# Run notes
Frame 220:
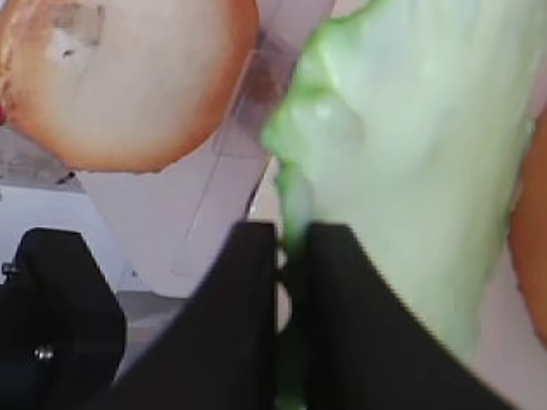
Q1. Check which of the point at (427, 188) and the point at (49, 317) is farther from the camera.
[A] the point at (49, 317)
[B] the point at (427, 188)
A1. A

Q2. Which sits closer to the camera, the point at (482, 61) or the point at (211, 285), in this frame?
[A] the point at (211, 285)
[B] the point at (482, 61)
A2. A

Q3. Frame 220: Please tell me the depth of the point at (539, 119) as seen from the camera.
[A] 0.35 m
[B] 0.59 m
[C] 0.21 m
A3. C

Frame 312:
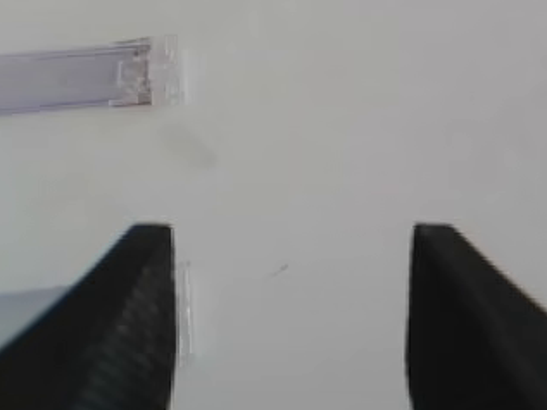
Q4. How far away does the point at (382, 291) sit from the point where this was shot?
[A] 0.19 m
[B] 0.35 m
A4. B

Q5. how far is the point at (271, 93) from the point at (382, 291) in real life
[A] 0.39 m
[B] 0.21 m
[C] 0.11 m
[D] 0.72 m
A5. C

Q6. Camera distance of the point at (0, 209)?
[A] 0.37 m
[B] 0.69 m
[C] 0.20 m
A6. A

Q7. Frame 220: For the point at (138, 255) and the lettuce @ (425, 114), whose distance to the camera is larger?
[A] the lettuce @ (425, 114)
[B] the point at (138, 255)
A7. B

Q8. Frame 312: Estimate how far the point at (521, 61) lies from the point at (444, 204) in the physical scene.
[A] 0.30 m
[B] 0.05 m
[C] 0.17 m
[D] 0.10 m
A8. D

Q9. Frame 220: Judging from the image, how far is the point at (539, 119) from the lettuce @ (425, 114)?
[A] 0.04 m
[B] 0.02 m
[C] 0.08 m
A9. C

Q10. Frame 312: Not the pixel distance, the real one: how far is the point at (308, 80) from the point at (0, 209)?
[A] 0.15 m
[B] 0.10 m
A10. A

